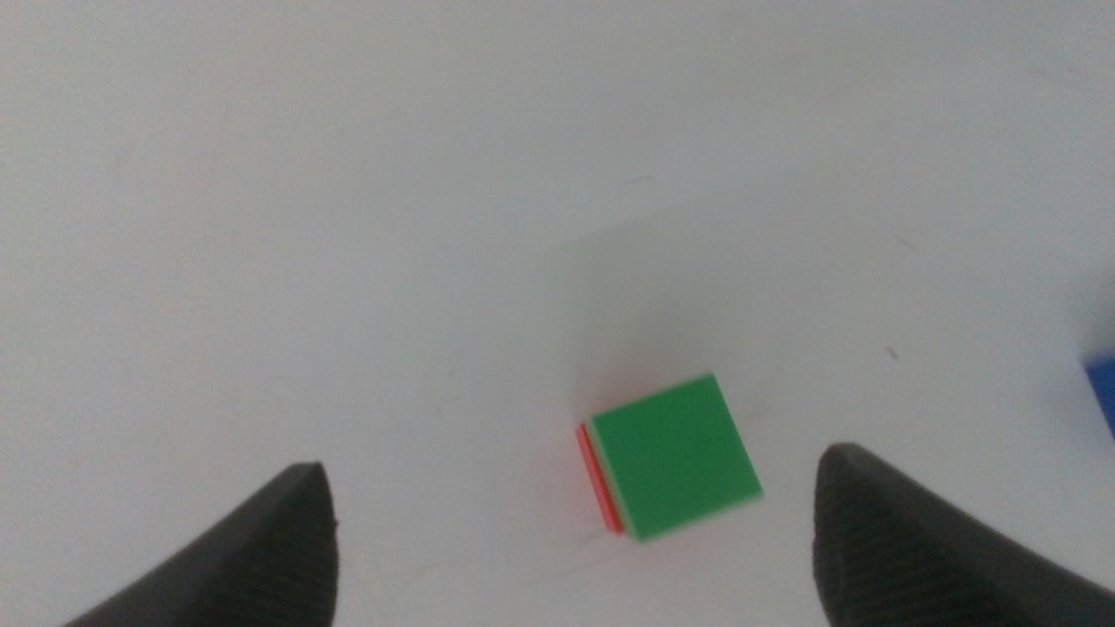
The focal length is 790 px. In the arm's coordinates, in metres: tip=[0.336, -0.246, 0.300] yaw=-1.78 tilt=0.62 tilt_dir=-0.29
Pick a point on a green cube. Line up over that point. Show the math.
Green cube: pixel (673, 457)
Where the gripper would land: (541, 517)
Error right in the image ≈ 0.043 m
Error up in the image ≈ 0.019 m
Image right, in the arm's axes = (cos(yaw), sin(yaw)) = (cos(-1.78), sin(-1.78)) = (-0.208, -0.978)
Image up, in the arm's axes = (-sin(yaw), cos(yaw)) = (0.978, -0.208)
Move = error right × image right + error up × image up = 0.043 × (-0.208, -0.978) + 0.019 × (0.978, -0.208) = (0.010, -0.046) m
Goal = tip + move = (0.336, -0.246) + (0.010, -0.046) = (0.346, -0.292) m
Distance to move = √(0.010² + (-0.046)²) = 0.047 m
Lined up already (within 0.02 m)? 0.047 ≥ 0.02, so no
